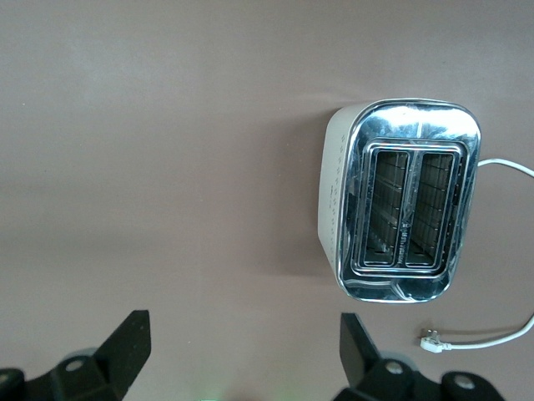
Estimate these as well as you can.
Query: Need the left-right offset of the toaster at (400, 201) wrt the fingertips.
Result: From here, 0.170m right.
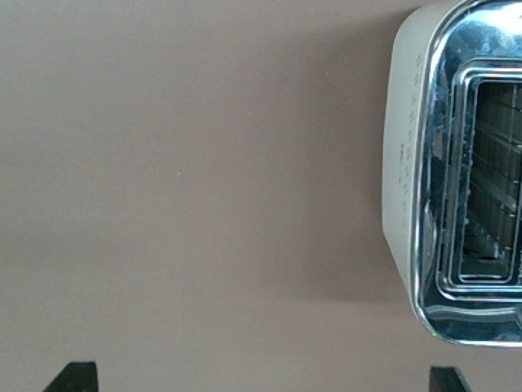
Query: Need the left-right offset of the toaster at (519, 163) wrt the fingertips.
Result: From here, 0.160m right.
